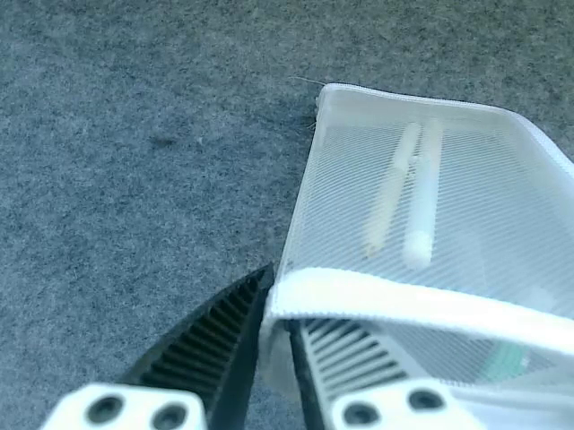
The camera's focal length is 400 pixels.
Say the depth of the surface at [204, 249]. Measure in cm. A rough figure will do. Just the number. 26
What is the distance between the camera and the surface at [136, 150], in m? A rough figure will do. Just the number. 0.29
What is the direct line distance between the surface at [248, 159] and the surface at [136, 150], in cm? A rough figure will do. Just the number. 8
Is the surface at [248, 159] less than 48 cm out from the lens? yes
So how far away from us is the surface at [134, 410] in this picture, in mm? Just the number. 73
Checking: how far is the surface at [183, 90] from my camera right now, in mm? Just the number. 298
